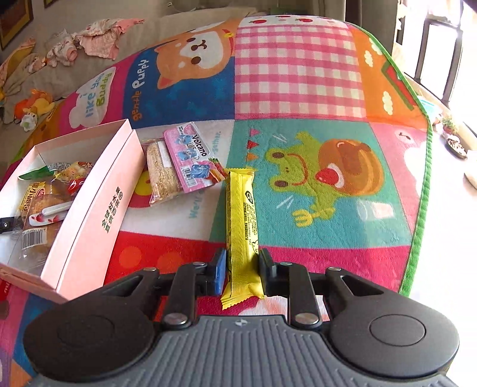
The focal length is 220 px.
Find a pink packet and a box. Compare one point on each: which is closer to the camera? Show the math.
Pink packet: at (197, 170), depth ≈ 22.5 cm
Box: at (75, 268), depth ≈ 12.7 cm
Comparison: 12.7 < 22.5
Closer: box
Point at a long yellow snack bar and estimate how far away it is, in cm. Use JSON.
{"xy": [244, 284], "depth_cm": 12.4}
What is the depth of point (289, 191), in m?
0.224
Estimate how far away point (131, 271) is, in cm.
17.2
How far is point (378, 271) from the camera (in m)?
0.158
